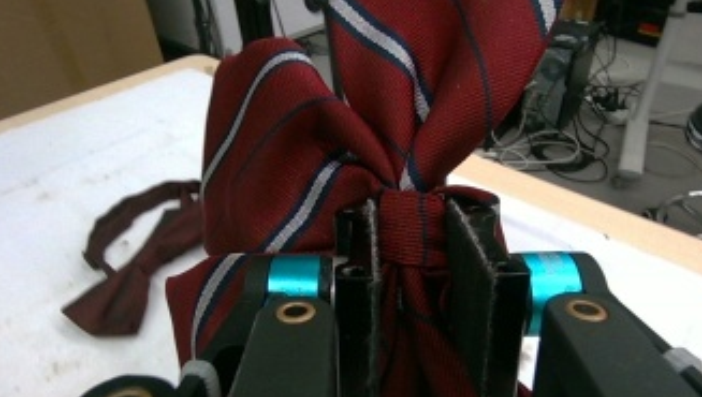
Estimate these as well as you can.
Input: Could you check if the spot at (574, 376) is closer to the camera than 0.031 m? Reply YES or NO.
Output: NO
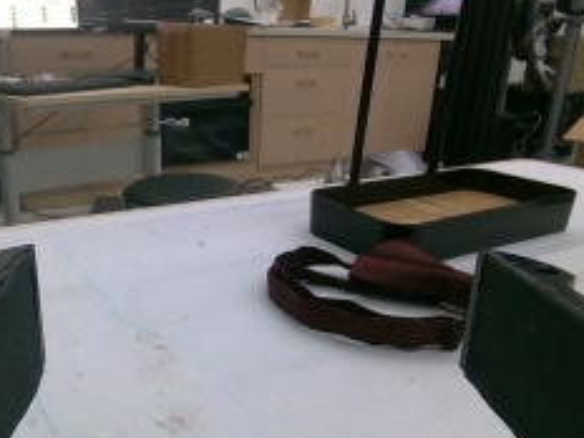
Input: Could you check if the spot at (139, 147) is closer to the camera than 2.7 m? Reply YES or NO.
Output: YES
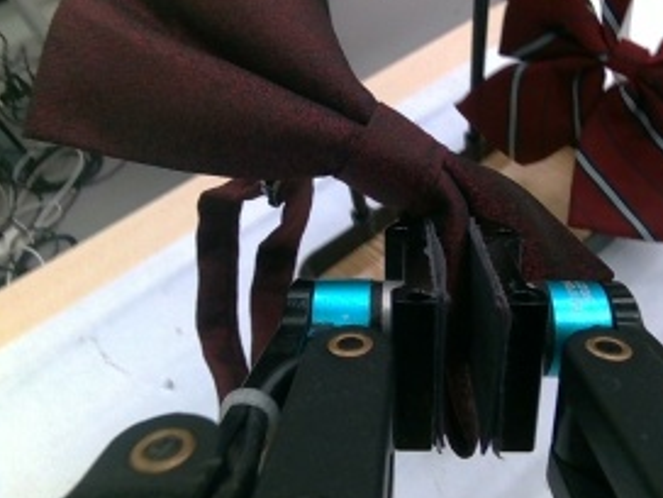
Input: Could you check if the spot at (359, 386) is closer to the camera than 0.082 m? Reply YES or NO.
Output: YES
